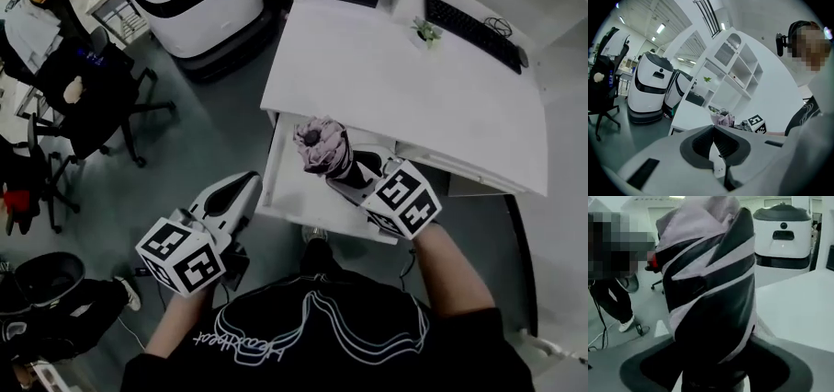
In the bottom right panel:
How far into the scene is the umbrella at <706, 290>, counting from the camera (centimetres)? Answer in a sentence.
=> The umbrella at <706, 290> lies at roughly 7.8cm from the camera.
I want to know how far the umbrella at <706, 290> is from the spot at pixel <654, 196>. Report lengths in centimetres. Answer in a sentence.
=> The real-world distance between the umbrella at <706, 290> and the spot at pixel <654, 196> is approximately 494.2cm.
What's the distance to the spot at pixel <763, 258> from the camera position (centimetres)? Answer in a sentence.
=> The spot at pixel <763, 258> is at a depth of 89.9cm.
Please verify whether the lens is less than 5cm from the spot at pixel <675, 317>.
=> no
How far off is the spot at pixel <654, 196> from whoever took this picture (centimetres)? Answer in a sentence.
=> The range from the camera to the spot at pixel <654, 196> is 302.2cm.
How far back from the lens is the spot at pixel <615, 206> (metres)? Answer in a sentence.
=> The depth of the spot at pixel <615, 206> is 2.972m.
